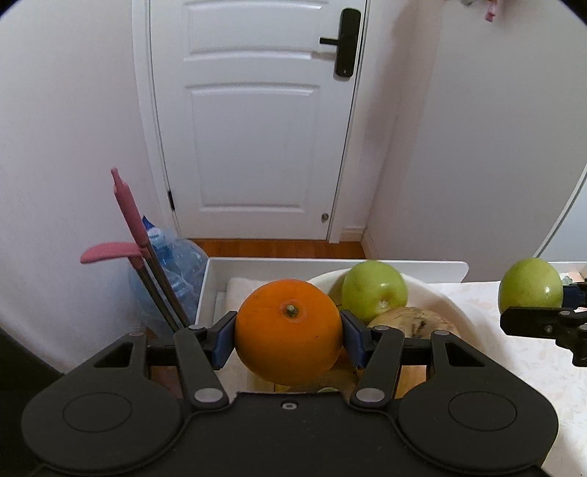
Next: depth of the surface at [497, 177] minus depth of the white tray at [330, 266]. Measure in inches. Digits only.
9.1
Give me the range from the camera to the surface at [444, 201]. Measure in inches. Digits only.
27.4
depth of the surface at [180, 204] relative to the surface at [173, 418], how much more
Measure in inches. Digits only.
45.6
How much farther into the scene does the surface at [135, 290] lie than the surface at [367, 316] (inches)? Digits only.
22.1
